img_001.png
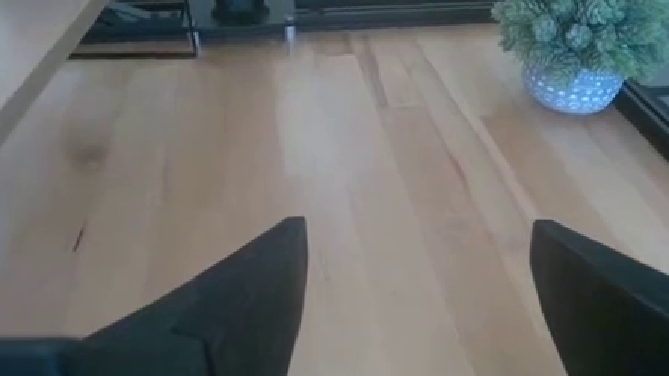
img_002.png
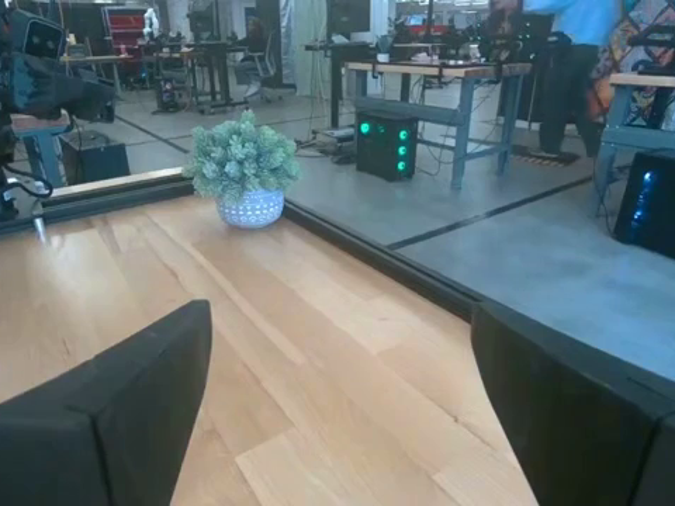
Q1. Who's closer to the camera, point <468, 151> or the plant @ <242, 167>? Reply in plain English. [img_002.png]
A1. Between the plant @ <242, 167> and point <468, 151>, the nearer to the camera turns out to be the plant @ <242, 167>.

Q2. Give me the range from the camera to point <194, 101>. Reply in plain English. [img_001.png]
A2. The estimated depth of point <194, 101> from the camera is 483 millimeters.

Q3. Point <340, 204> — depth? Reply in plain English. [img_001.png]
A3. Point <340, 204> has a depth from the camera of 378 millimeters.

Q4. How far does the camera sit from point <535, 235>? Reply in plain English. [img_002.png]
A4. Looking through the camera, point <535, 235> is about 2765 millimeters away.

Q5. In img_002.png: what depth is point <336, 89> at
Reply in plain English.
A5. From the lens, point <336, 89> is about 4389 millimeters away.

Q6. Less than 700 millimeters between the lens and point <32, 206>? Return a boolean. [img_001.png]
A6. true

